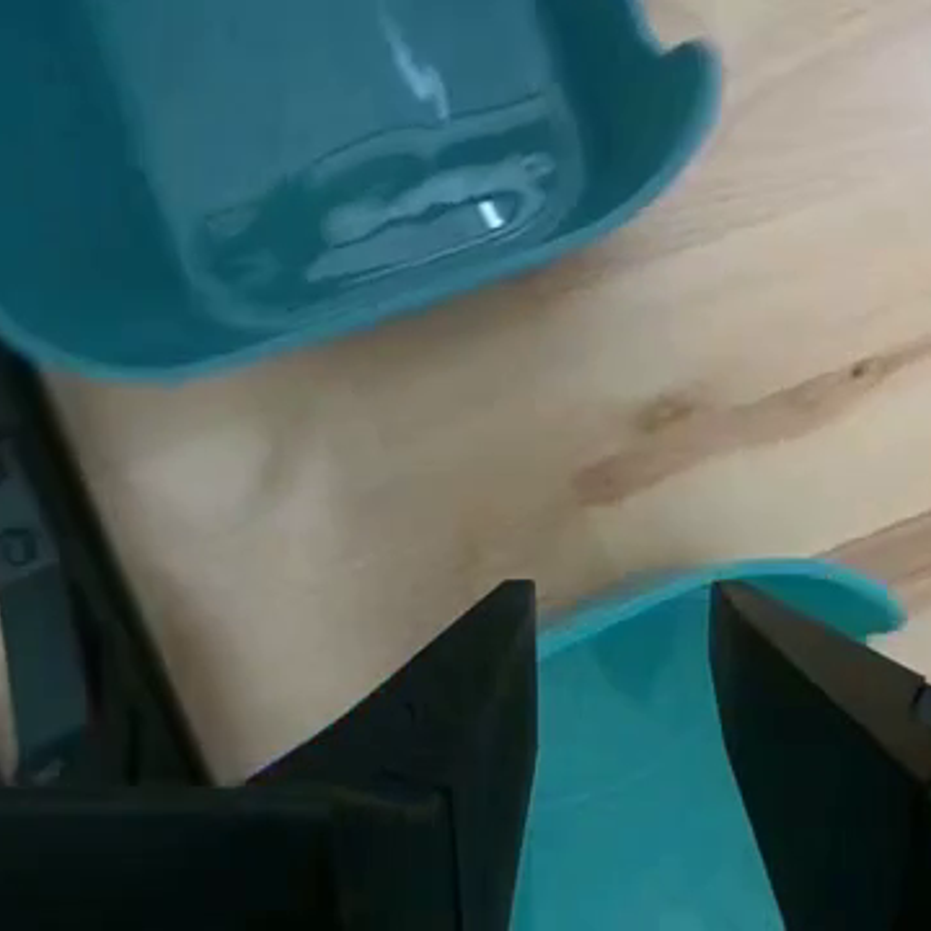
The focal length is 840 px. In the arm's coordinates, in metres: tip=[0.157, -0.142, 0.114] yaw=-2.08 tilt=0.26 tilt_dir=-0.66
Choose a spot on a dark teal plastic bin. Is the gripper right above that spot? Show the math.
Dark teal plastic bin: at (228, 177)
Spot straight below the gripper: (562, 497)
Error right in the image ≈ -0.092 m
Error up in the image ≈ 0.088 m
Image right, in the arm's axes = (cos(yaw), sin(yaw)) = (cos(-2.08), sin(-2.08)) = (-0.487, -0.873)
Image up, in the arm's axes = (-sin(yaw), cos(yaw)) = (0.873, -0.487)
Move = error right × image right + error up × image up = -0.092 × (-0.487, -0.873) + 0.088 × (0.873, -0.487) = (0.122, 0.037) m
New position = tip + move = (0.157, -0.142) + (0.122, 0.037) = (0.279, -0.105) m
Length of the move = √(0.122² + 0.037²) = 0.127 m
Lined up (within 0.02 m)? 0.127 ≥ 0.02, so no
